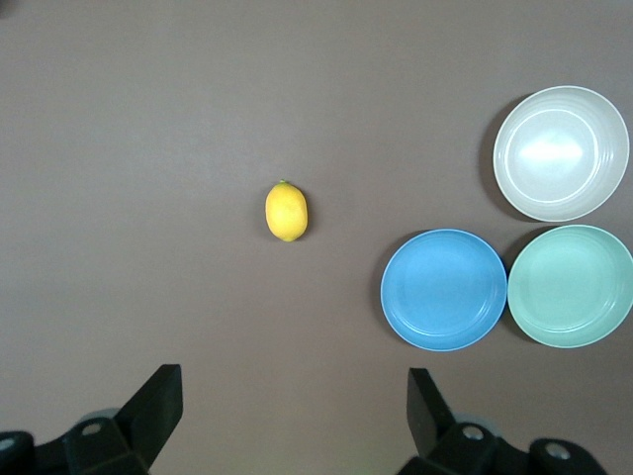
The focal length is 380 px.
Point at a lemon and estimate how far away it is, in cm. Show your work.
Position in the image: (287, 208)
Opposite edges: (286, 181), (286, 240)
Size in the image = 240 − 181 = 59 px
Physical size ≈ 8.8 cm
Depth = focal length × physical size / size in the image = 380 × 8.8 / 59 = 56.7 cm
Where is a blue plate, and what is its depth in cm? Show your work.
Position in the image: (445, 281)
Opposite edges: (381, 289), (506, 289)
Size in the image = 506 − 381 = 125 px
Physical size ≈ 19.8 cm
Depth = focal length × physical size / size in the image = 380 × 19.8 / 125 = 60.2 cm
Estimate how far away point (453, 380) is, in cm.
64.7
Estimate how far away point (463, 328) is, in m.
0.62
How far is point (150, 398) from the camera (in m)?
0.12
